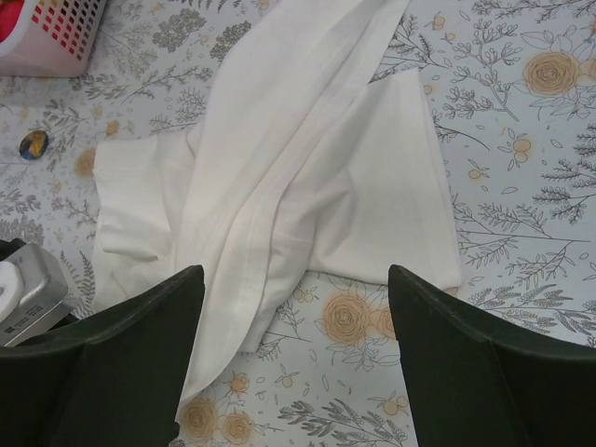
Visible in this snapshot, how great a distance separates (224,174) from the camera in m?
0.33

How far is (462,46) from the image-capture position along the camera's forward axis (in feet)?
1.07

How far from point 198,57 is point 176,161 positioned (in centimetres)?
14.5

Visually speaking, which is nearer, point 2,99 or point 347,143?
point 347,143

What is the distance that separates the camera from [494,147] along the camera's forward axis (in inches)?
11.87

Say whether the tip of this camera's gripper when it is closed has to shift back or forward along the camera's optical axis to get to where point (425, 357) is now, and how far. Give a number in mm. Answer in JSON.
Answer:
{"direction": "back", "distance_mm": 45}

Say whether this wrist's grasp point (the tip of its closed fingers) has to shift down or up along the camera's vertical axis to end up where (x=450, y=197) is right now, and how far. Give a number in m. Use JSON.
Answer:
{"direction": "up", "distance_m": 0.044}

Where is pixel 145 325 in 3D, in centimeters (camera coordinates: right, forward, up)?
(-3.9, 9.3, -2.5)

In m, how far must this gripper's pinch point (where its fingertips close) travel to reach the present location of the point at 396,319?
0.04

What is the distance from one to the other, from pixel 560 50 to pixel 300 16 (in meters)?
0.24

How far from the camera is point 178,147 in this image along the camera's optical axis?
36.9cm

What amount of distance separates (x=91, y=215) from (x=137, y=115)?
0.433 ft

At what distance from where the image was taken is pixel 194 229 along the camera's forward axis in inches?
12.47

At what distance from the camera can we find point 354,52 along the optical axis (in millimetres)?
359

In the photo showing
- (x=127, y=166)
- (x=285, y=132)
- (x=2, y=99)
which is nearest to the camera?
(x=285, y=132)

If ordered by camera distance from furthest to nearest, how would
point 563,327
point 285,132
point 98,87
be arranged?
point 98,87, point 285,132, point 563,327

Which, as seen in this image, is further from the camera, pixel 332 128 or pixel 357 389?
pixel 332 128

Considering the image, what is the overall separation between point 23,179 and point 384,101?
47.2 centimetres

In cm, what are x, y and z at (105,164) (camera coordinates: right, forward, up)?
(-21.3, 40.2, 7.0)

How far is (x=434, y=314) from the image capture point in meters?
0.10

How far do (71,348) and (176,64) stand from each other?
437mm

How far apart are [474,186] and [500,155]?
0.03m

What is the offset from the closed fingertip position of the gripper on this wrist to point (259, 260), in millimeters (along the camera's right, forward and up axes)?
(-30, 143, -7)

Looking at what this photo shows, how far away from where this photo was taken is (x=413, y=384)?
0.12 metres

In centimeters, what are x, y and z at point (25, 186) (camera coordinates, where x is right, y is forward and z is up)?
(-36.1, 47.8, 5.4)

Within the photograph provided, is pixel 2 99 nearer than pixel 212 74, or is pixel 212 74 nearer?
pixel 212 74

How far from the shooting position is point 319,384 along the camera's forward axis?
0.31m
